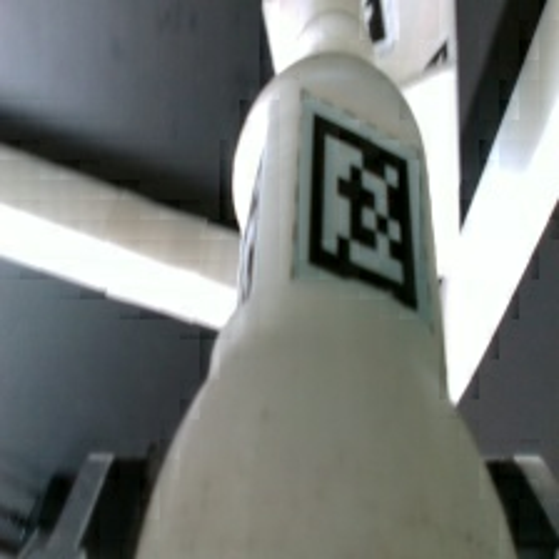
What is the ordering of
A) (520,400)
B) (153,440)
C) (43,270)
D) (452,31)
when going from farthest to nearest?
(153,440) > (520,400) > (43,270) > (452,31)

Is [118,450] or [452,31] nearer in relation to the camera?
[452,31]

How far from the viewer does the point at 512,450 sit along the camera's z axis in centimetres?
32.1

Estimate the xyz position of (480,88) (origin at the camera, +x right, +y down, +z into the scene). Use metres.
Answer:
(0.103, -0.055, 0.208)

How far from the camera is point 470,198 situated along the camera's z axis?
23.2 cm

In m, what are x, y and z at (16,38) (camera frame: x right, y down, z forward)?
(-0.139, -0.069, 0.205)

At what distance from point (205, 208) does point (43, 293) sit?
0.409 ft

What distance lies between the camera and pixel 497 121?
214 mm

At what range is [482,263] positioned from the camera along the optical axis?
8.47 inches

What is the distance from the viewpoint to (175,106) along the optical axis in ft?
0.710

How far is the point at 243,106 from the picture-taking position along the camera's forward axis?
21.5 cm

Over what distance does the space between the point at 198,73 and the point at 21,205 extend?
0.103 meters

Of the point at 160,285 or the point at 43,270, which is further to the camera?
the point at 43,270

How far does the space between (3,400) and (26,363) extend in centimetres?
4.0

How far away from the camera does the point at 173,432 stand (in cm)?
32.9

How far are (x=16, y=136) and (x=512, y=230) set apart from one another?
27.4 cm

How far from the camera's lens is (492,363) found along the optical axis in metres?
0.284

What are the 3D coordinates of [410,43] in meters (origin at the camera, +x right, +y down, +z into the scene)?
(0.057, -0.059, 0.179)

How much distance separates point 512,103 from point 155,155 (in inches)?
7.69

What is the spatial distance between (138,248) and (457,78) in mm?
178

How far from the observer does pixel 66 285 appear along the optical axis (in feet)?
0.880

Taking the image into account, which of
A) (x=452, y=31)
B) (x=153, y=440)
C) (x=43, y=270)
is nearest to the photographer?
(x=452, y=31)

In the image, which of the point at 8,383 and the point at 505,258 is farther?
the point at 8,383
